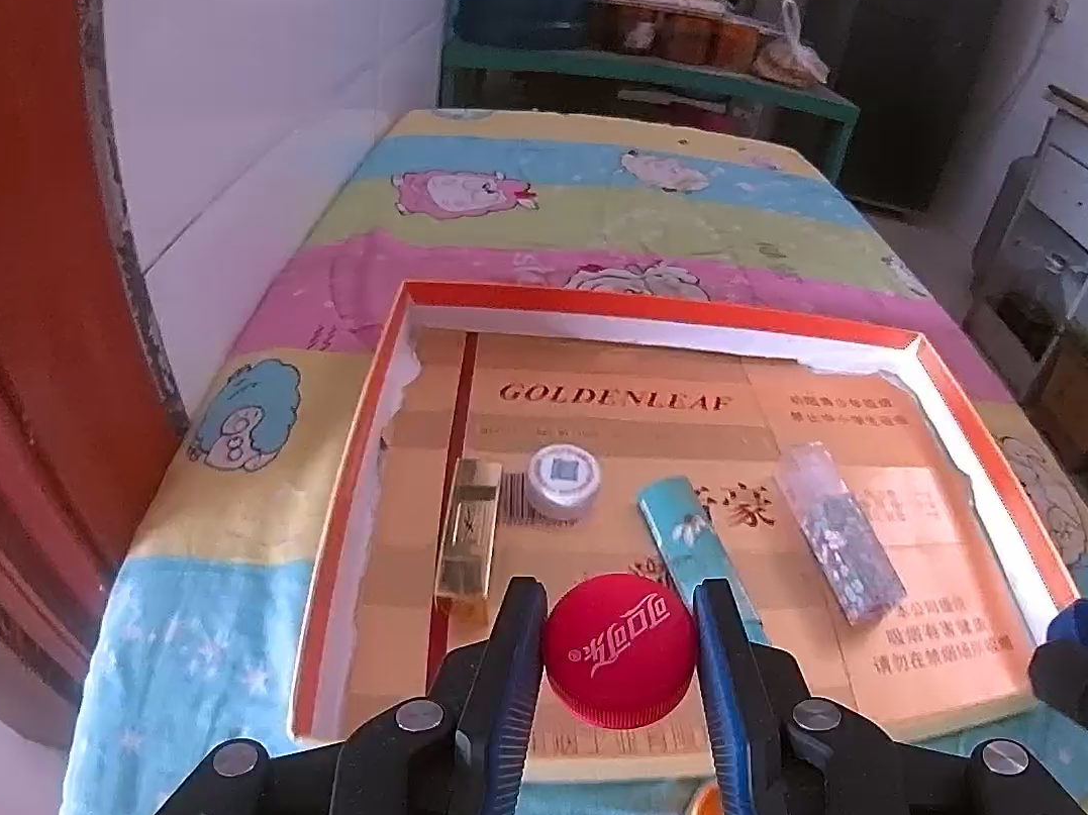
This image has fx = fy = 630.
Sliding the white cap at column 565, row 478 over to the red cap at column 621, row 637 would move it in the image in this vertical direction: down.
In distance from the camera, the red cap at column 621, row 637 compared with the white cap at column 565, row 478 is closer.
